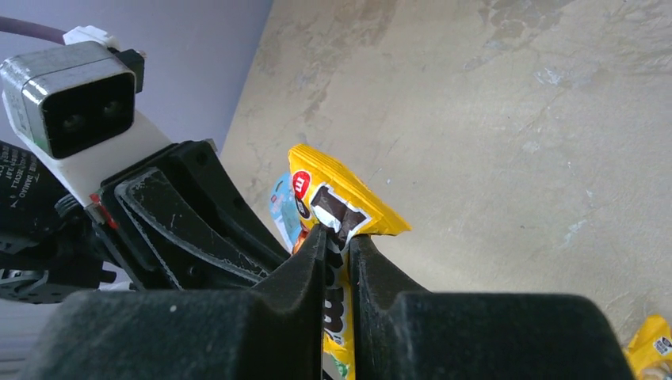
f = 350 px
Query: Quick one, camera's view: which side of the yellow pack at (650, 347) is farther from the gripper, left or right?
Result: right
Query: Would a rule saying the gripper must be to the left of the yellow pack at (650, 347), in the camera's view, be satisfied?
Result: yes
